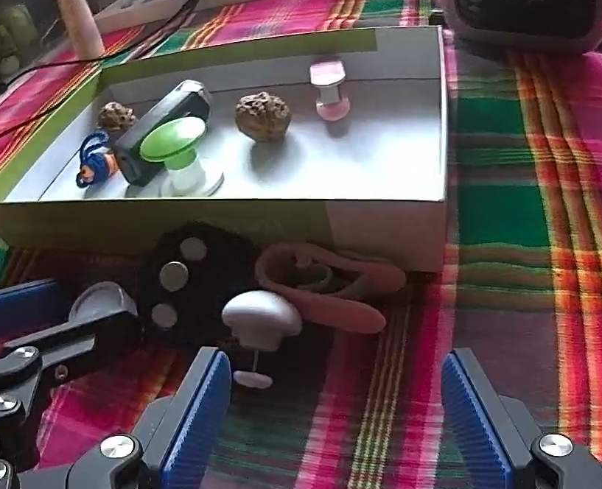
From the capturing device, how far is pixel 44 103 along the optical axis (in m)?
0.385

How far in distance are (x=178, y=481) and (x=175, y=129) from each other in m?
0.170

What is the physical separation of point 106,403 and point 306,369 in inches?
3.06

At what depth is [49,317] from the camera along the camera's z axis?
0.174 meters

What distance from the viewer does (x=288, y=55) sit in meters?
0.263

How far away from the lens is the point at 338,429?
0.131m

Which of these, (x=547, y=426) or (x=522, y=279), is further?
(x=522, y=279)

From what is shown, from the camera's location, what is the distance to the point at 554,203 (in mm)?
170

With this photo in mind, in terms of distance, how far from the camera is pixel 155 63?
0.286 m

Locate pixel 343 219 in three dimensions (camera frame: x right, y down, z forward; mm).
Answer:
(14, -8, 151)

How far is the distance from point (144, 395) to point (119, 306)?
0.111ft

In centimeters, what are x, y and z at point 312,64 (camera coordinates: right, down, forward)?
(0.6, -11.1, 26.4)

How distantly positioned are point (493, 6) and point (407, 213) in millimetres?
196

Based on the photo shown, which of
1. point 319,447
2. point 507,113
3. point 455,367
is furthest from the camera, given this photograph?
point 507,113

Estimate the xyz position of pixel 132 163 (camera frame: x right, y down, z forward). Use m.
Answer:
(-0.089, -0.042, 0.224)

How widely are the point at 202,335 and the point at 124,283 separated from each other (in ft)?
0.205

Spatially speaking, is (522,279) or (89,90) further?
(89,90)

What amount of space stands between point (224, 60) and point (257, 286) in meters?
0.180

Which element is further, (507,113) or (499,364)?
(507,113)

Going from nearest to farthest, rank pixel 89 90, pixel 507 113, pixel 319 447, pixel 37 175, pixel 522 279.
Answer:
pixel 319 447
pixel 522 279
pixel 507 113
pixel 37 175
pixel 89 90

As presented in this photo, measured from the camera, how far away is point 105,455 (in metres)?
0.073

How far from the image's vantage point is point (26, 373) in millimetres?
110

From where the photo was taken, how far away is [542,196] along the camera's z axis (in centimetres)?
17.3
